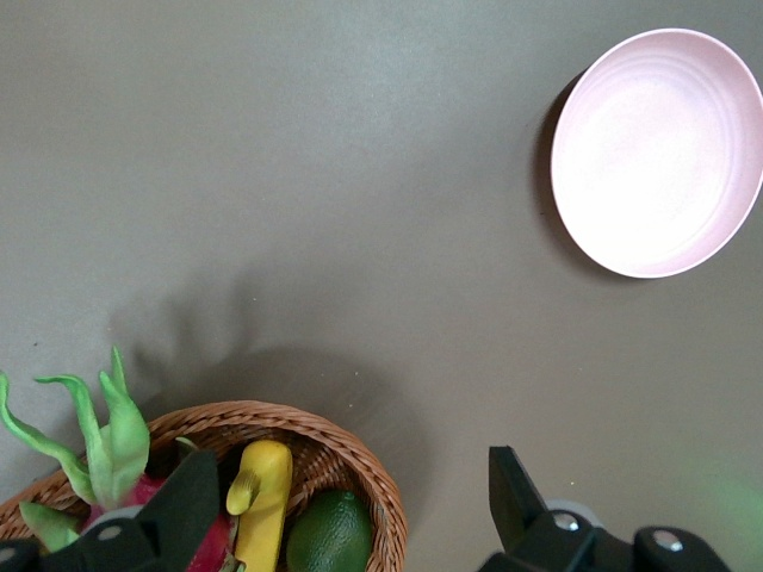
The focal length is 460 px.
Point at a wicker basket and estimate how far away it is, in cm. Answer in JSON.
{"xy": [324, 458], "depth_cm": 39.1}
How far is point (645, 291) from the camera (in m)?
0.422
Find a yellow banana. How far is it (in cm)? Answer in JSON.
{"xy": [255, 491], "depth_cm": 28.4}
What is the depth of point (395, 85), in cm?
35.4
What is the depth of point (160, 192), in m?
0.341
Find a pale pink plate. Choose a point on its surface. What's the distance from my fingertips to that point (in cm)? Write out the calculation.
Where the fingertips would meet: pixel (353, 456), depth: about 16.4 cm
Pale pink plate: pixel (658, 151), depth: about 39.5 cm
Forward = object depth - fingertip depth = 39.5 - 16.4 = 23.1 cm
Right of the fingertips: about 24.8 cm
Down from the fingertips: about -17.8 cm
Distance = sqrt(forward^2 + right^2 + down^2) = sqrt(23.1^2 + 24.8^2 + (-17.8)^2) = 38.3 cm
